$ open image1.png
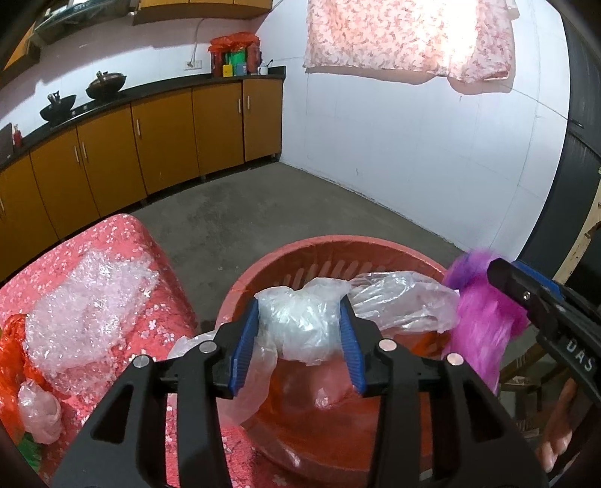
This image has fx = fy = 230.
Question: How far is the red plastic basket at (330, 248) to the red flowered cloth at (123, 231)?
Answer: 0.311 m

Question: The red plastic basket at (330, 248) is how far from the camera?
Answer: 0.287 m

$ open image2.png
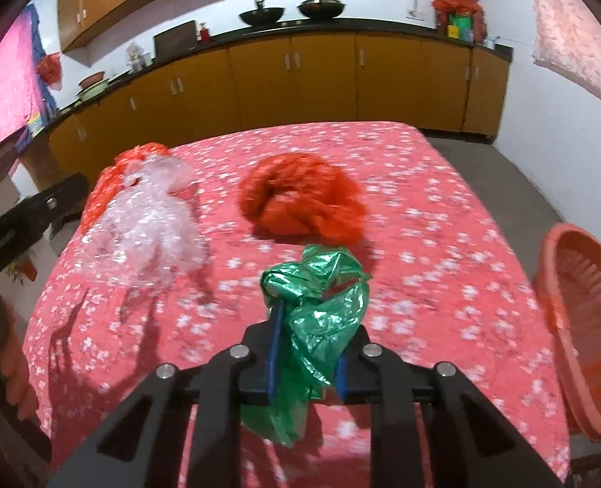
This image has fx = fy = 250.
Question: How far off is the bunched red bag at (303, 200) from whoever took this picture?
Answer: 0.162 m

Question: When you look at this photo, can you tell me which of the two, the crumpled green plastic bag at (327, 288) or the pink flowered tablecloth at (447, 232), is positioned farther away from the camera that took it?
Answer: the pink flowered tablecloth

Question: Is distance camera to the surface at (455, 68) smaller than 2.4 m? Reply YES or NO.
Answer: YES

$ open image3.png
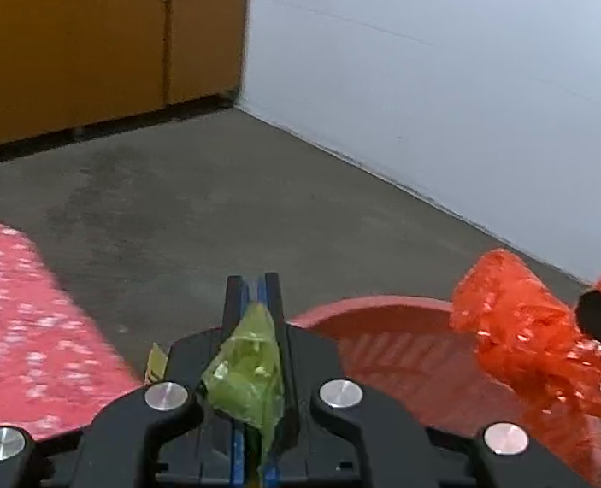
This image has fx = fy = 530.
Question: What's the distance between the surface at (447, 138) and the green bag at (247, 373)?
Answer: 1.513 m

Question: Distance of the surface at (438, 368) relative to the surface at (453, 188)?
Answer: 1.161 m

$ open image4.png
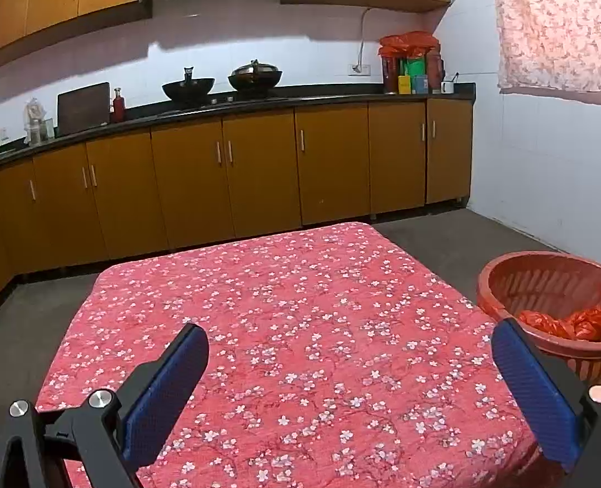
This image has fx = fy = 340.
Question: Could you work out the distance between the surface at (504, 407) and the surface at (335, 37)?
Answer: 2.392 m

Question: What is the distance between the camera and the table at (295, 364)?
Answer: 0.331 m

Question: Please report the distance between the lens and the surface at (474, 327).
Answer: 0.342 m

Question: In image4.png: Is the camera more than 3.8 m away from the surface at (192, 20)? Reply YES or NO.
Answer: NO

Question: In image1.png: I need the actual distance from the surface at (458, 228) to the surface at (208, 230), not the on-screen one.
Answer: 1.325 m

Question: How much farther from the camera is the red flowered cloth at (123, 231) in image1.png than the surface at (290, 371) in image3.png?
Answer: 0.187 m

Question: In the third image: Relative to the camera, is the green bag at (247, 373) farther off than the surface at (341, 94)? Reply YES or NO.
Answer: NO

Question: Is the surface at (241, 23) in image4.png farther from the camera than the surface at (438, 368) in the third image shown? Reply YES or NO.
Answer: YES

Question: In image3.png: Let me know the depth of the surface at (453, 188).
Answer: 1.547 m

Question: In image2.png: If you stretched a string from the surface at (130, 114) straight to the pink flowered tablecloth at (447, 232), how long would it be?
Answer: 1.995 m

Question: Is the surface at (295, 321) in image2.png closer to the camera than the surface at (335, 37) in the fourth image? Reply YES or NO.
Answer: YES

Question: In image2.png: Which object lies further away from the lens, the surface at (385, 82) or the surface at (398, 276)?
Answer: the surface at (385, 82)

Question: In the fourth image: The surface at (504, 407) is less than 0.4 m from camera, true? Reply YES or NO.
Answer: YES

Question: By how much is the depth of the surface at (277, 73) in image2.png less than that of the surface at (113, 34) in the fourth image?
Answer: 0.500 m

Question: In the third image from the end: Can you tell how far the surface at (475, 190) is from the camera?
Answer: 1.003 m

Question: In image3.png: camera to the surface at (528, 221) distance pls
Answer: 1.398 m

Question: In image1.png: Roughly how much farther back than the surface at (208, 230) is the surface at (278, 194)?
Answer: 0.328 m

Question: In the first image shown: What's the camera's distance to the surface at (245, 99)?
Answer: 1.406 m

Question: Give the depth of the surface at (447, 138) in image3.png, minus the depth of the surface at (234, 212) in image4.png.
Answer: -0.293 m

